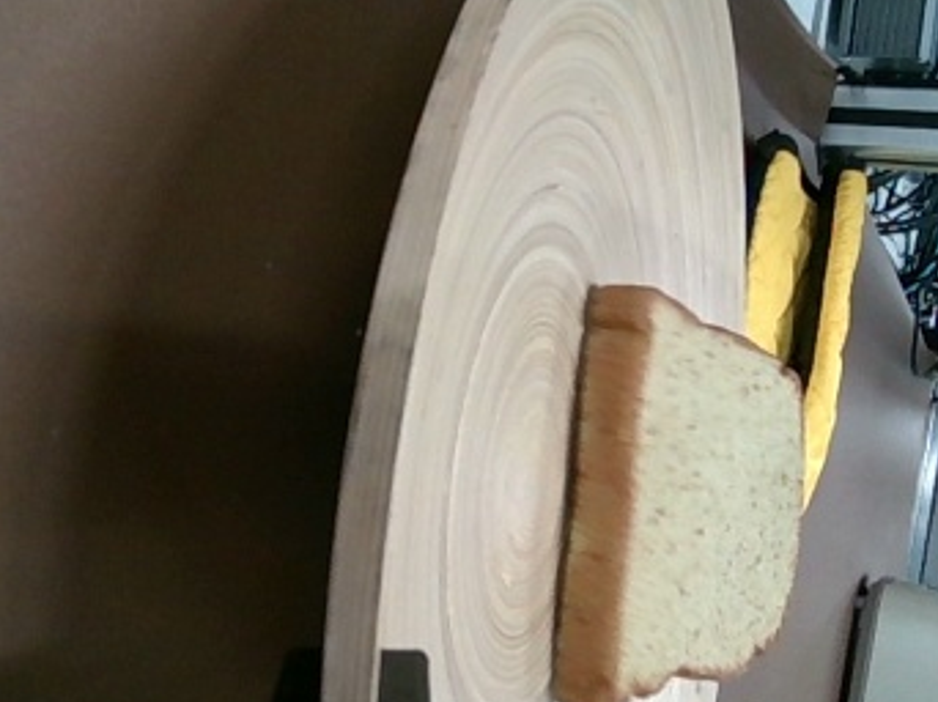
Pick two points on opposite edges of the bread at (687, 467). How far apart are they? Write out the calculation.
Real size ~ 10.6 cm
Edge pixels: (670, 676), (700, 324)
Apparent size = sqrt((700 - 670)**2 + (676 - 324)**2) = 353 px
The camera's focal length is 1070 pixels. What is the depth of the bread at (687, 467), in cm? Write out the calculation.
Distance from the camera = focal length * real size / apparent size = 1070 * 10.6 / 353 = 32.1 cm
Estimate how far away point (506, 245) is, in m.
0.242
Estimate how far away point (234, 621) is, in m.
0.204
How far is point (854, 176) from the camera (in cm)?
56.4
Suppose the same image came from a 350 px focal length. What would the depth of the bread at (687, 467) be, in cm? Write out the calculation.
Distance from the camera = focal length * real size / apparent size = 350 * 10.6 / 353 = 10.5 cm
